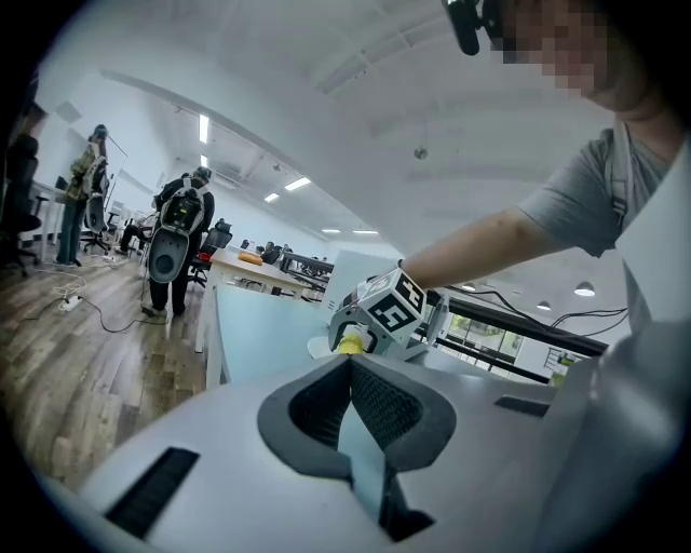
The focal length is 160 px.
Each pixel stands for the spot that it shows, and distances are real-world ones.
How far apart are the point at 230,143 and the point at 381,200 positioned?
4585 millimetres

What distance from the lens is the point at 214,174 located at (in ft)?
13.876

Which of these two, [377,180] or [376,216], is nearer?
[377,180]

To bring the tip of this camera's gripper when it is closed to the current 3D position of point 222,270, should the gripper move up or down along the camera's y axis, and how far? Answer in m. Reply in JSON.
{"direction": "up", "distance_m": 0.088}

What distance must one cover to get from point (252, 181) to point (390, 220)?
17.428ft

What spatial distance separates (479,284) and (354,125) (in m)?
6.384

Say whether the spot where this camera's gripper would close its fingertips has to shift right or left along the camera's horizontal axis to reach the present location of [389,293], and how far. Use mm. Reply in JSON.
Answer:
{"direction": "right", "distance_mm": 47}

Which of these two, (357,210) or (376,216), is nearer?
(357,210)

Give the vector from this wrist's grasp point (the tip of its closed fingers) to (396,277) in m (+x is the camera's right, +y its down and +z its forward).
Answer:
(0.063, -0.051, 0.115)

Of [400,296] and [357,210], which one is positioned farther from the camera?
[357,210]

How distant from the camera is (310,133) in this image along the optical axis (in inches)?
70.50

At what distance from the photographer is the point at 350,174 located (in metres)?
2.486

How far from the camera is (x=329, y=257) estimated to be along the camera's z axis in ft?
20.161

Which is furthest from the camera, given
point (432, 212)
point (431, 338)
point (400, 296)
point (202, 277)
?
point (432, 212)

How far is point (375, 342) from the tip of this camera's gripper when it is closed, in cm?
19.3

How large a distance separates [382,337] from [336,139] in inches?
110.55

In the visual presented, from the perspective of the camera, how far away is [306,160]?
1.919 metres

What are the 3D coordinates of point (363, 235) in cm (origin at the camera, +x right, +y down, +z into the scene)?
(62.7, -147.6, 594.2)

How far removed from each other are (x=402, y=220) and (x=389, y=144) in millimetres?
1831

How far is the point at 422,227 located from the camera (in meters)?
4.441

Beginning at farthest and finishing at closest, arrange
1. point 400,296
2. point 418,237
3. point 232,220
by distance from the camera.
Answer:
1. point 232,220
2. point 418,237
3. point 400,296

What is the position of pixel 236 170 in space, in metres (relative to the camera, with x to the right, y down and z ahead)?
(-3.889, -3.757, 4.553)

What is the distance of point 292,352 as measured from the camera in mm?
290

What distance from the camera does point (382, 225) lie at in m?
3.495

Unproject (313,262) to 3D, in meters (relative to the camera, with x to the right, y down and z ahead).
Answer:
(-0.330, -0.127, 1.614)

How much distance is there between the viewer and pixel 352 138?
2.174m

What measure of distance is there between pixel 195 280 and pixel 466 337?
29.124ft
